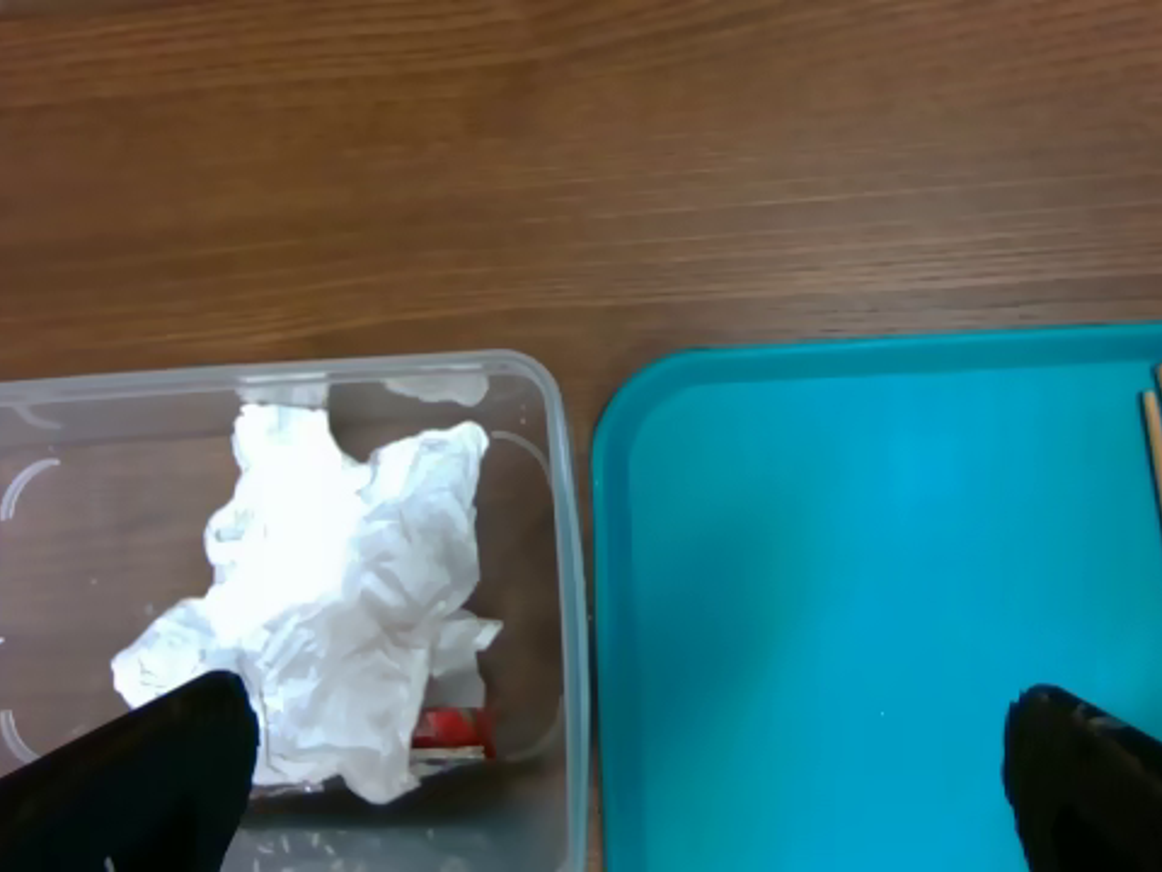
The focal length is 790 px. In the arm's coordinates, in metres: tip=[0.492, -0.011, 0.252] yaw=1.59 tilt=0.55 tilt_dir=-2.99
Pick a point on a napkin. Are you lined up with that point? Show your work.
Napkin: pixel (344, 582)
Where the gripper would land: (675, 568)
Gap right in the picture ≈ -0.135 m
Gap up in the picture ≈ -0.006 m
Picture right, in the arm's axes = (cos(yaw), sin(yaw)) = (cos(1.59), sin(1.59)) = (-0.019, 1.000)
Picture up, in the arm's axes = (-sin(yaw), cos(yaw)) = (-1.000, -0.019)
Move = gap right × picture right + gap up × picture up = -0.135 × (-0.019, 1.000) + (-0.006) × (-1.000, -0.019) = (0.009, -0.135) m
Goal = tip + move = (0.492, -0.011) + (0.009, -0.135) = (0.501, -0.146) m
Length of the move = √(0.009² + (-0.135)²) = 0.135 m
Lined up (within 0.02 m)? 0.135 ≥ 0.02, so no
